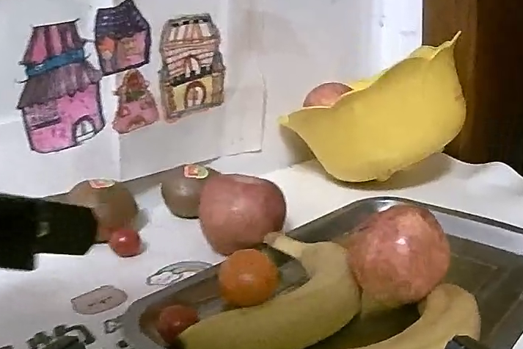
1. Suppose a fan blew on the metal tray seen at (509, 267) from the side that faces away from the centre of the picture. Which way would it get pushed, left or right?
left
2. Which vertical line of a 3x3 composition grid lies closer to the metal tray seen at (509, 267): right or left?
right
